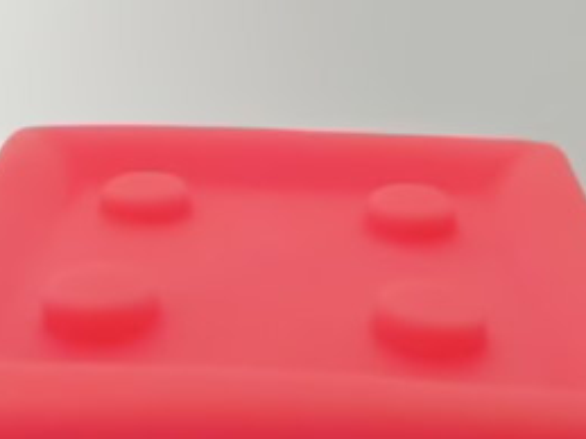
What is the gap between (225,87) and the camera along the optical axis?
0.223m

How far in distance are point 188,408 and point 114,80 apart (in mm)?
163

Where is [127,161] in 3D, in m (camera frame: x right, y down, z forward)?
(-0.014, -0.005, 0.099)

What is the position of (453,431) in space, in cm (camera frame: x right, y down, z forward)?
(0.9, 1.2, 6.7)

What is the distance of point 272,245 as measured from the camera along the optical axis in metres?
0.087

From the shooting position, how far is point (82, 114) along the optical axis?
22.5 cm

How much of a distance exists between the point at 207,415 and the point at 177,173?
0.036m

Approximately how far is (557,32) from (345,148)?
12.7cm

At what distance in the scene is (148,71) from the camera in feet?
0.727

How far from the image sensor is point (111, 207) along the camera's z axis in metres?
0.090

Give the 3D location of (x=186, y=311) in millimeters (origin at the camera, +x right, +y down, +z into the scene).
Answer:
(-7, 6, 77)

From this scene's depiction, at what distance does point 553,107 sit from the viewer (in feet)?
0.731

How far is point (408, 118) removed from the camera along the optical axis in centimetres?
22.4

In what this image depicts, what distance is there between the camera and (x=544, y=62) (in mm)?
220

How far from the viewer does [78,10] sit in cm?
21.8
